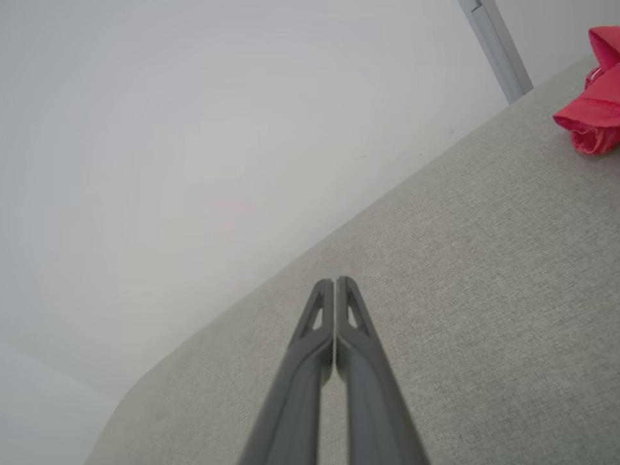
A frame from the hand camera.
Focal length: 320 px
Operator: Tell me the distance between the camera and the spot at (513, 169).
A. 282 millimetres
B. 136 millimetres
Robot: A
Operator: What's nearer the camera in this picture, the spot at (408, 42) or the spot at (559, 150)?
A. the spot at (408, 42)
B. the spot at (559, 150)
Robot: B
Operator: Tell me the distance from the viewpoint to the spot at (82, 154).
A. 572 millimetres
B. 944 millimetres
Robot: A
